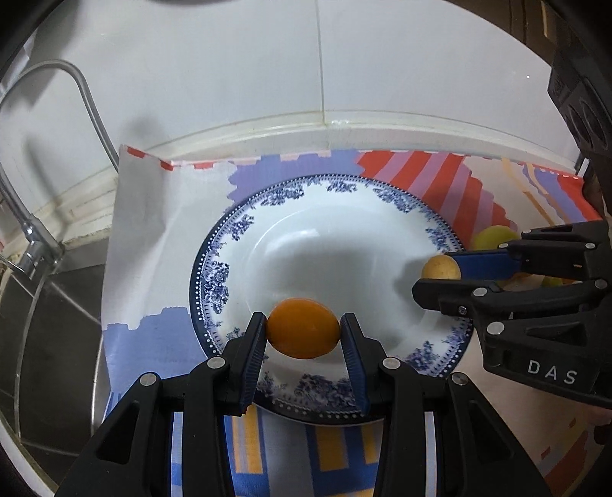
Q1. The point at 426,206 or the point at 436,109, farther from camera?
A1. Looks like the point at 436,109.

Q2. The point at 260,98 or the point at 302,262, farther from camera?
A2. Looks like the point at 260,98.

Q3. The point at 250,269 or the point at 474,132, farther from camera?
A3. Looks like the point at 474,132.

Q4. If you stretched a string from the point at 250,269 straight to the point at 426,206, how long would it be? Roughly is fine.
A4. Approximately 17 centimeters.

Q5. I'd like the distance from the camera to the point at 251,290. Roughly is fine.
A5. About 17 centimeters.

Q6. Could you tell me how far apart the point at 260,98 and the point at 302,262 really are? Roughly is fine.
A6. About 20 centimeters, straight-line.

